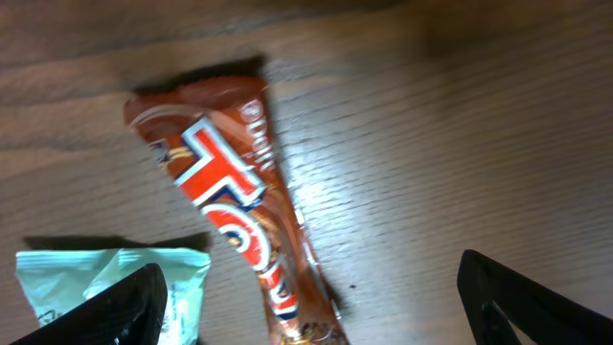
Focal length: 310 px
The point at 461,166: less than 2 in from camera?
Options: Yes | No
No
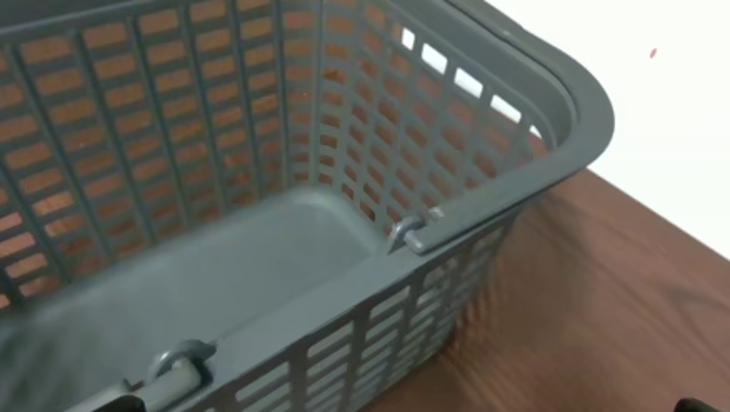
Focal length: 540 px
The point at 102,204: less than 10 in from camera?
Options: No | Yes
No
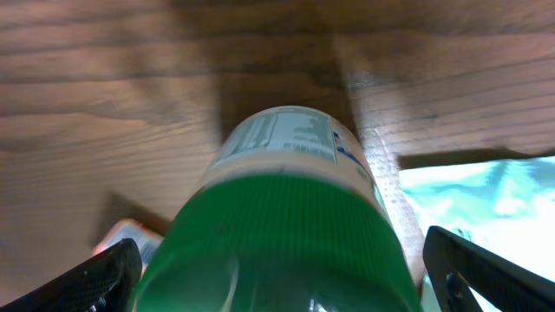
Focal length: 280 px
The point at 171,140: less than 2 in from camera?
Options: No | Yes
No
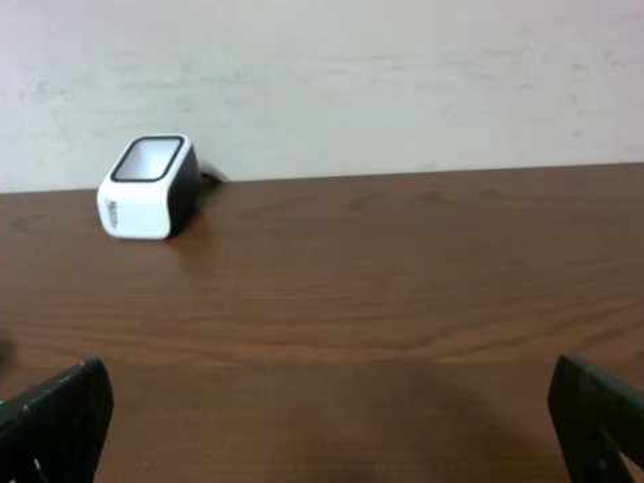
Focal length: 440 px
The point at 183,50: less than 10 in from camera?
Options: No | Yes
No
